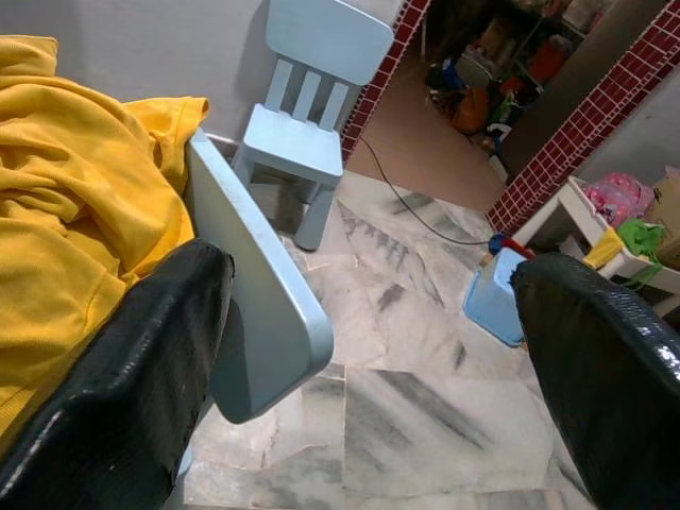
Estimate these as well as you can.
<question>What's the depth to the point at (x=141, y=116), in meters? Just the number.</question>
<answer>0.467</answer>
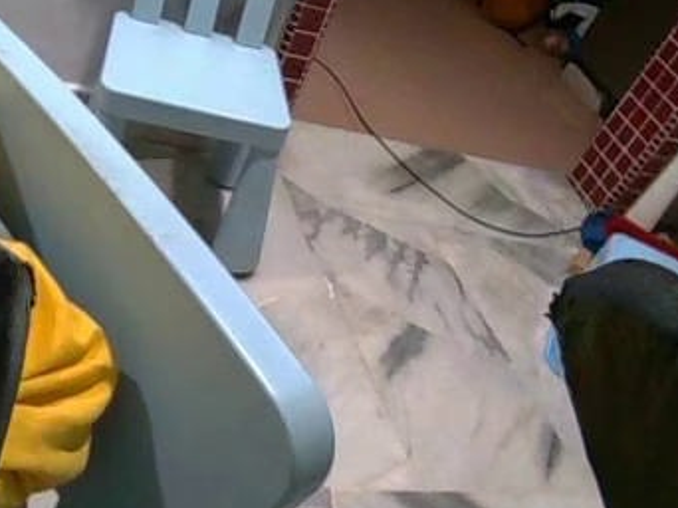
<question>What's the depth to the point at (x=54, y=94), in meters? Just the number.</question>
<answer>0.438</answer>
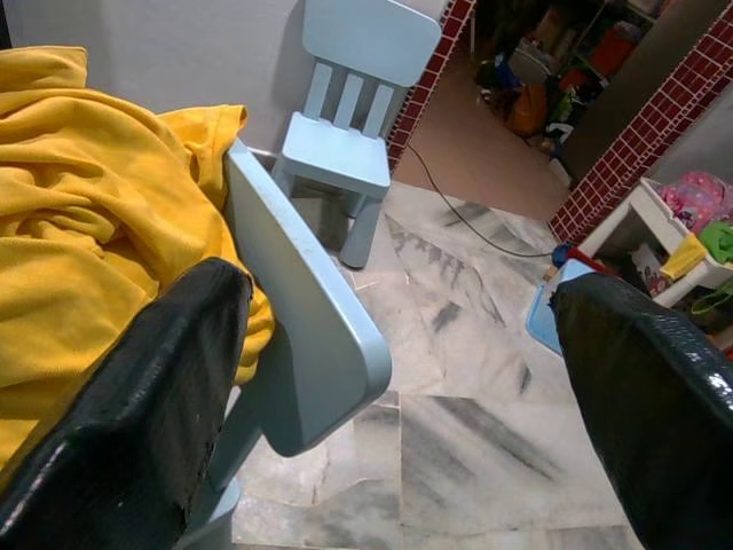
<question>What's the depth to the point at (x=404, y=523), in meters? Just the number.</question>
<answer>0.921</answer>
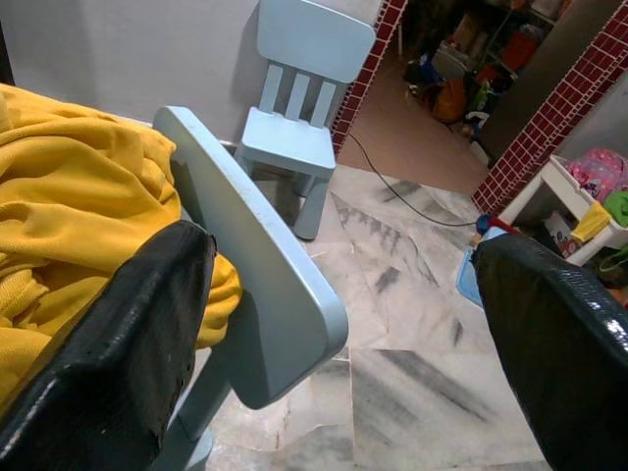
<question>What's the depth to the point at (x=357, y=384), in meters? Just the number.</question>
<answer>1.023</answer>
